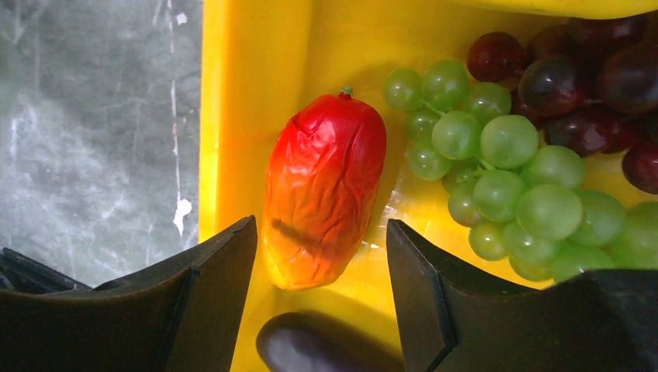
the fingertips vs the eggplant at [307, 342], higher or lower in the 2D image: higher
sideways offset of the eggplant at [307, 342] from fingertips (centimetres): left 1.0
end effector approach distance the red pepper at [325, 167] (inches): 0.4
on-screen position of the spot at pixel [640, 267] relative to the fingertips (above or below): below
